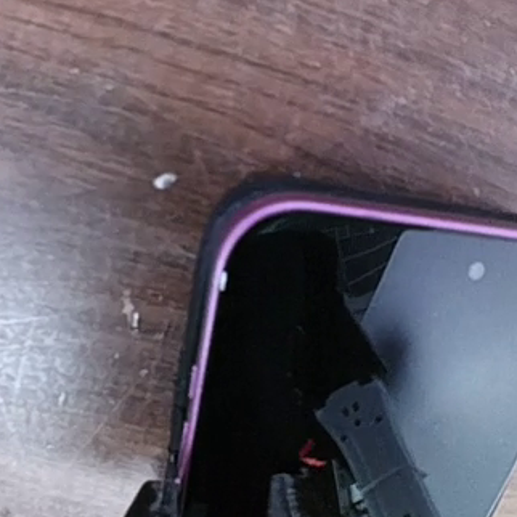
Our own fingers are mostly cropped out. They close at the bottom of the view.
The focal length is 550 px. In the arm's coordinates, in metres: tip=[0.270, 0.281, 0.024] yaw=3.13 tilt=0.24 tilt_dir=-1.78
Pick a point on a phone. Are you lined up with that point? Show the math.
Phone: pixel (378, 341)
Where the gripper would land: (225, 499)
Error right in the image ≈ 0.028 m
Error up in the image ≈ 0.031 m
Image right, in the arm's axes = (cos(yaw), sin(yaw)) = (cos(3.13), sin(3.13)) = (-1.000, 0.012)
Image up, in the arm's axes = (-sin(yaw), cos(yaw)) = (-0.012, -1.000)
Move = error right · image right + error up · image up = 0.028 · (-1.000, 0.012) + 0.031 · (-0.012, -1.000) = (-0.028, -0.031) m
Target = tip + move = (0.270, 0.281) + (-0.028, -0.031) = (0.242, 0.250) m
Distance to move = √((-0.028)² + (-0.031)²) = 0.042 m
Lined up (within 0.02 m)? 0.042 ≥ 0.02, so no
